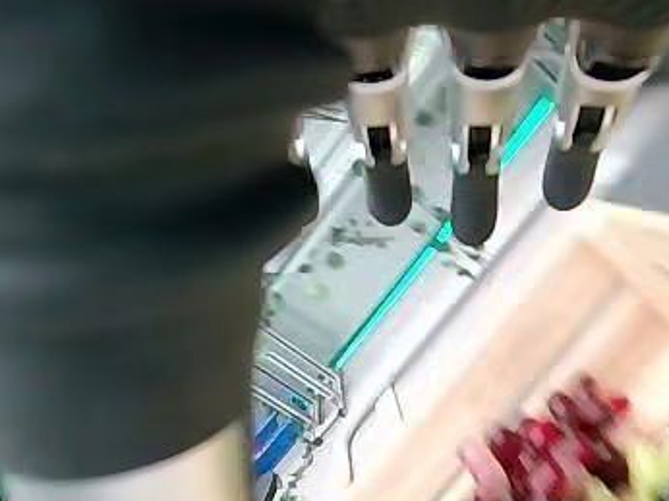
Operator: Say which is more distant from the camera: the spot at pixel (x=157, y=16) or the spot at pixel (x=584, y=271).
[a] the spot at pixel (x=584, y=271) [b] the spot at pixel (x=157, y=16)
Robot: a
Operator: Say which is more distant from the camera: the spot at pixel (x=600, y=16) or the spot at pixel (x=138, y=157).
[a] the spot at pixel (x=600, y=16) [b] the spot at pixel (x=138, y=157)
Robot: a
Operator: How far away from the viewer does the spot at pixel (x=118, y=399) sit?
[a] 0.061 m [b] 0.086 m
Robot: a
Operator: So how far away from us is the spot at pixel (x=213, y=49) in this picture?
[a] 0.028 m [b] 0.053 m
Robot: b
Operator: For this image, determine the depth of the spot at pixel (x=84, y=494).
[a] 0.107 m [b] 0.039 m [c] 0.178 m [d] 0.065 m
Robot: d
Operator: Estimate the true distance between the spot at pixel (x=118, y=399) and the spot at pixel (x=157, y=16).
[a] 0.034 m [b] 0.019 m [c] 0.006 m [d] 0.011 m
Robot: a
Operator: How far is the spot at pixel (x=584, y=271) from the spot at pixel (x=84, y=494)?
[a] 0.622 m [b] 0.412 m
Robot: b
